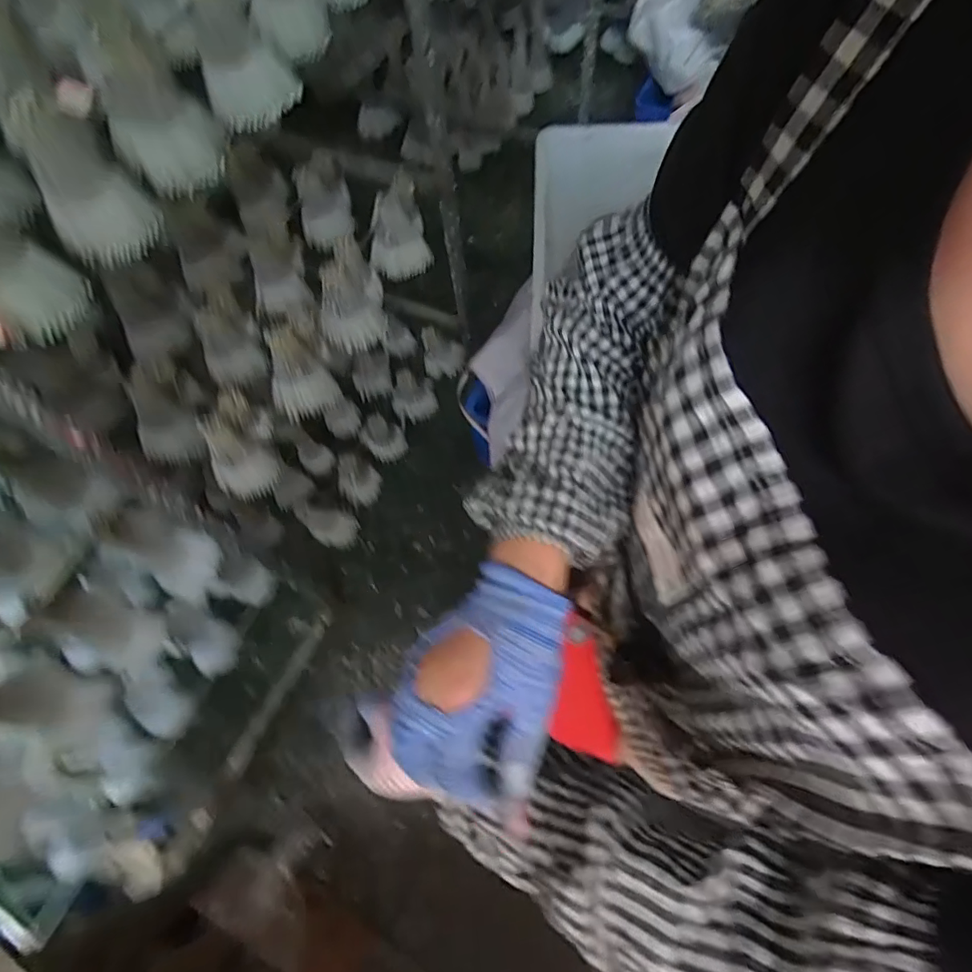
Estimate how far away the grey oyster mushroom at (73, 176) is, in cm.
54.6
